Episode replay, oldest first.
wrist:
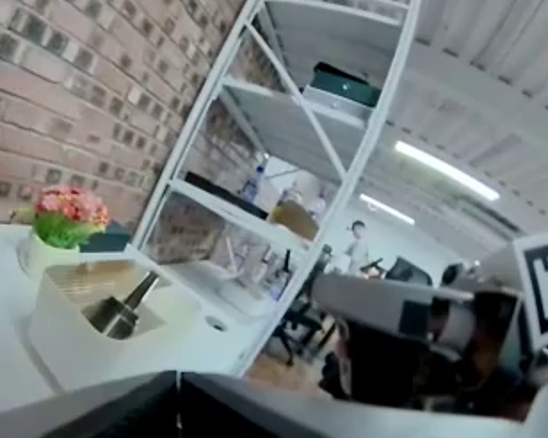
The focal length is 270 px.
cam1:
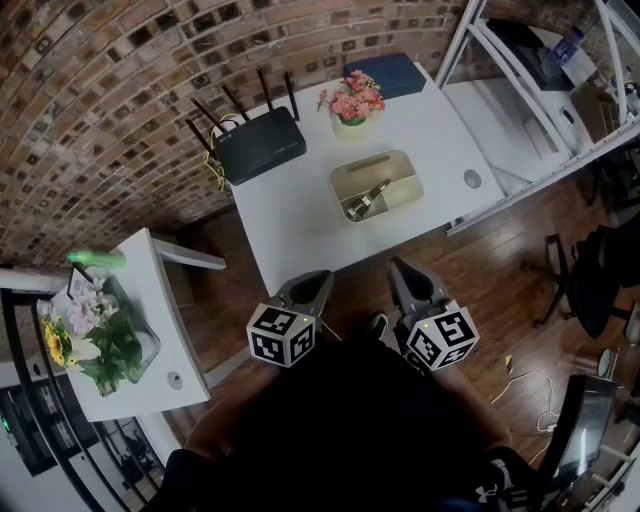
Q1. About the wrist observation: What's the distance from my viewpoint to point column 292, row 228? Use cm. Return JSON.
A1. {"estimate_cm": 100.9}

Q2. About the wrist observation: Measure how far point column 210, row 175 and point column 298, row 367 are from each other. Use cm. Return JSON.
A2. {"estimate_cm": 191.3}

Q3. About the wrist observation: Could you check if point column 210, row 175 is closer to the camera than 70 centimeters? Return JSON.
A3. {"estimate": false}

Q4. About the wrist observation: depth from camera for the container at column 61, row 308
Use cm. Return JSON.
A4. {"estimate_cm": 20.0}

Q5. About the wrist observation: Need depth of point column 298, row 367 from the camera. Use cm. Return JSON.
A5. {"estimate_cm": 230.2}

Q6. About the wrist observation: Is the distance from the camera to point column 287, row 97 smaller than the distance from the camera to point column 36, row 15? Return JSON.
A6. {"estimate": false}

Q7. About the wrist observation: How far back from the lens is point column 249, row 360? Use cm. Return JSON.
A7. {"estimate_cm": 79.3}

